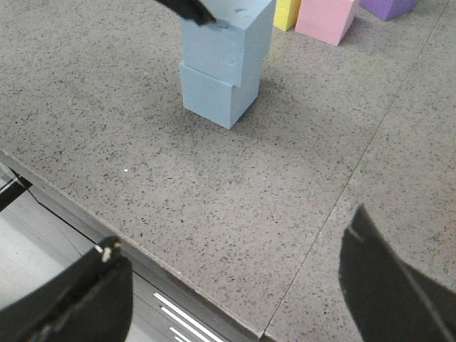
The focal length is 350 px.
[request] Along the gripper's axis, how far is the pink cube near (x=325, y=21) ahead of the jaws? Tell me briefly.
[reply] Estimated 37.1 cm.
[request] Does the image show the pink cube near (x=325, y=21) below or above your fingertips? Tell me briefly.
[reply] In the image, the pink cube near (x=325, y=21) is above the fingertips.
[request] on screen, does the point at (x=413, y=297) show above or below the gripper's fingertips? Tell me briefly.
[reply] The point at (x=413, y=297) appears below the gripper's fingertips in the image.
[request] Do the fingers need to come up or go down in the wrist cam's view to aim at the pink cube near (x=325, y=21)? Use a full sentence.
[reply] Shift up, then it points at the pink cube near (x=325, y=21).
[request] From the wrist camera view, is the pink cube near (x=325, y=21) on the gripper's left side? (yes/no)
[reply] no
